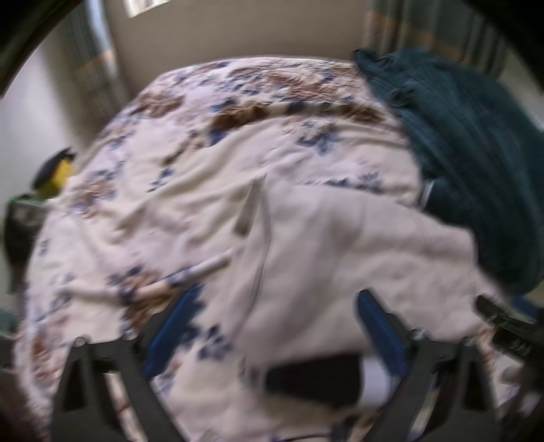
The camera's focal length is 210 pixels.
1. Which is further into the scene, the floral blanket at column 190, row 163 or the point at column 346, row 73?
point at column 346, row 73
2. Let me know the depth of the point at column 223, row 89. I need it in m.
0.565
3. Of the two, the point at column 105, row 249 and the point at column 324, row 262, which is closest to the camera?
point at column 324, row 262
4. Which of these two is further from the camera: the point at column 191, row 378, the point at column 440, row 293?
point at column 191, row 378
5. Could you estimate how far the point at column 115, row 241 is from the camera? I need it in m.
0.302
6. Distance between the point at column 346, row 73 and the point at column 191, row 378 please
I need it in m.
0.964
